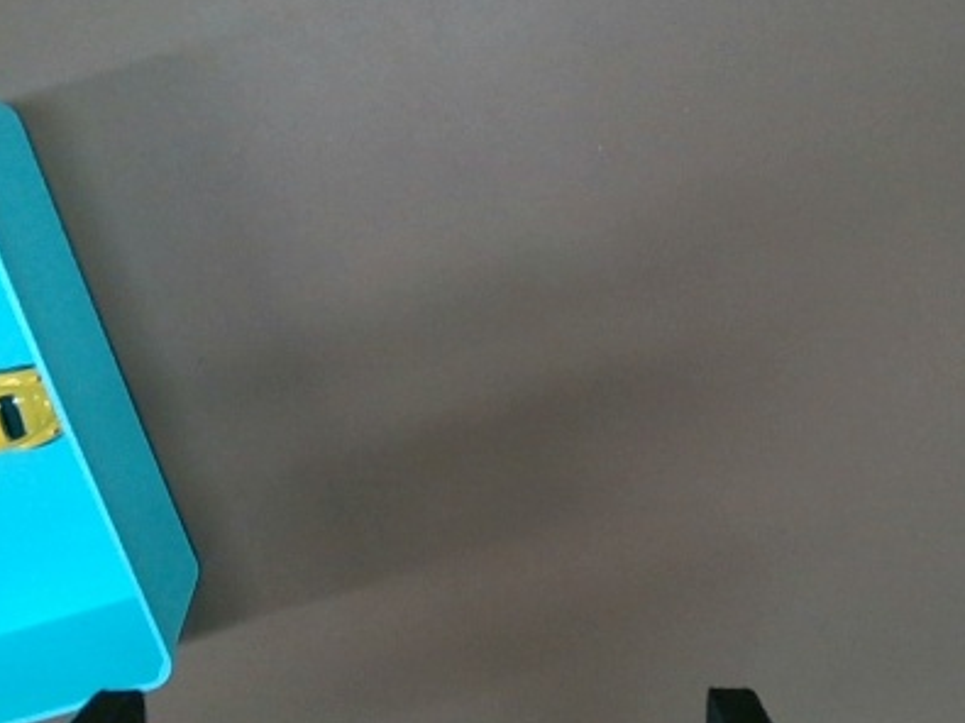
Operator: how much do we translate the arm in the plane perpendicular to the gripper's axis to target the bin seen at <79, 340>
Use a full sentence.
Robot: To center the bin seen at <79, 340> on the tool axis, the gripper moves 20.5 cm to the left and 3.7 cm up.
